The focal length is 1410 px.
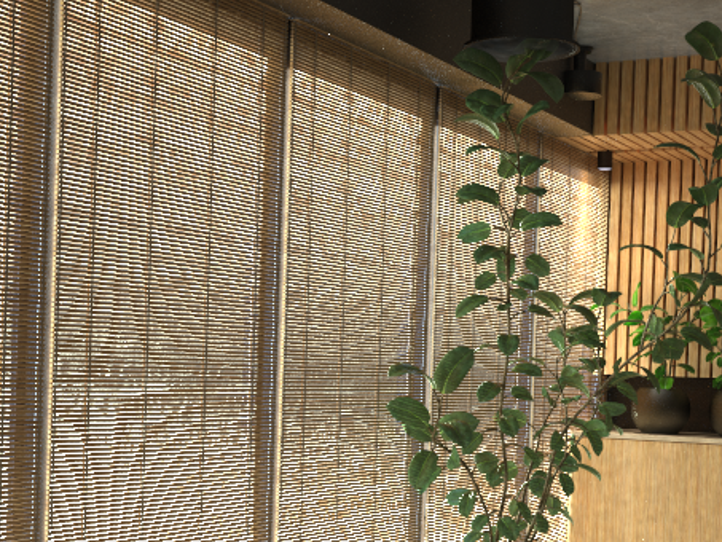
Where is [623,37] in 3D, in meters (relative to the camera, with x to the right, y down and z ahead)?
(1.44, -1.27, 7.95)

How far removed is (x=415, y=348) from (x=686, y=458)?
2.45 m

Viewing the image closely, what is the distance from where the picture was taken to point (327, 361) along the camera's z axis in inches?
242

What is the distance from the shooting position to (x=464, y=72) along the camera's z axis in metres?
6.89

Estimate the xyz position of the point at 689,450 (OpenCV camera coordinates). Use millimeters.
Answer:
(2013, 1103, 8694)

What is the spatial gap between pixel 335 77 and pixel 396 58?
49 cm

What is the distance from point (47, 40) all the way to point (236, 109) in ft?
3.68

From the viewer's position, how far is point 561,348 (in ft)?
26.9

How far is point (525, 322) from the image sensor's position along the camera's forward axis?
830 centimetres

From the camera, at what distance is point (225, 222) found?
544 centimetres

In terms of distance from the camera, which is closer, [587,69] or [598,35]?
[598,35]

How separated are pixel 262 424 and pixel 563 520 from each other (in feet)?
12.0

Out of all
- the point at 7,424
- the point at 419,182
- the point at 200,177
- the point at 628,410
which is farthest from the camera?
the point at 628,410

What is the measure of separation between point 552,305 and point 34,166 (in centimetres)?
423

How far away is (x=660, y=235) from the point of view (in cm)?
950

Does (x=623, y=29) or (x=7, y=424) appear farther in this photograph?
(x=623, y=29)

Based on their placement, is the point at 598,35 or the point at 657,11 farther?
the point at 598,35

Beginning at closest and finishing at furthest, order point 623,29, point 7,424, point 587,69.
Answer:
point 7,424 → point 623,29 → point 587,69

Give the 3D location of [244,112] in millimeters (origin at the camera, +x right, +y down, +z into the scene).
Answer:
(-455, -615, 5565)

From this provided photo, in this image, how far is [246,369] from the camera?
556 cm

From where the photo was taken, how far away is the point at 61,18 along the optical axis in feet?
15.1

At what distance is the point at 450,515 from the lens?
289 inches

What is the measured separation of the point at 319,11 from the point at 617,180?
4337mm
